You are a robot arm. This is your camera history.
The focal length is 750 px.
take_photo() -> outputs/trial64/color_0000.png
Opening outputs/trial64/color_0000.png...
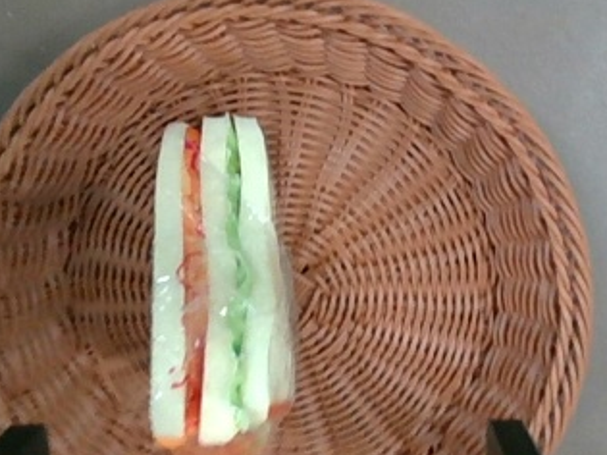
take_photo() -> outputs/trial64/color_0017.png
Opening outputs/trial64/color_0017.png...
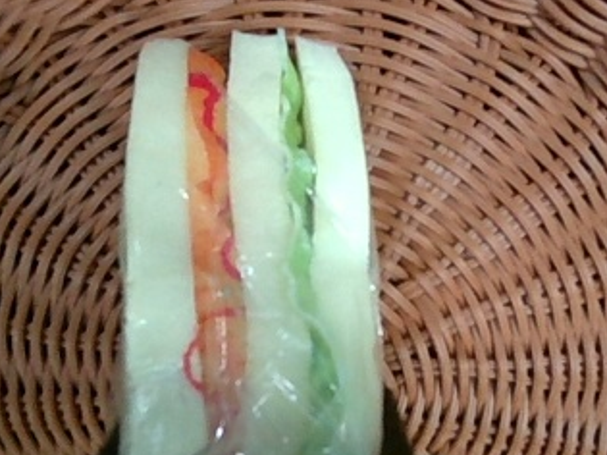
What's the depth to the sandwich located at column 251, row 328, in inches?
5.1
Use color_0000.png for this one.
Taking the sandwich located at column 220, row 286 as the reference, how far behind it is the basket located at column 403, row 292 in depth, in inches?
2.8
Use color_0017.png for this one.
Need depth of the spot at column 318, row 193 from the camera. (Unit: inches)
5.4
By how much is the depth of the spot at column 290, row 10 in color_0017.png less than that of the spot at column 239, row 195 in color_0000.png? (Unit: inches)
5.2
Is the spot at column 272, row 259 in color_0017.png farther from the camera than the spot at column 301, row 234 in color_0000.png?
no
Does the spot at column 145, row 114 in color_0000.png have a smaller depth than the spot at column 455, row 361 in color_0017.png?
no
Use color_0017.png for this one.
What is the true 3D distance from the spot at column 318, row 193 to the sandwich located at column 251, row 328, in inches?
1.1
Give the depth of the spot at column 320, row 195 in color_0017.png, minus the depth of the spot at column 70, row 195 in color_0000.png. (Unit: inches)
-9.5
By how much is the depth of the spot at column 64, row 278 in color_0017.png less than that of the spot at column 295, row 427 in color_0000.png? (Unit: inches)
7.4
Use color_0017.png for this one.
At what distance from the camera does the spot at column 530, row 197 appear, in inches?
7.6
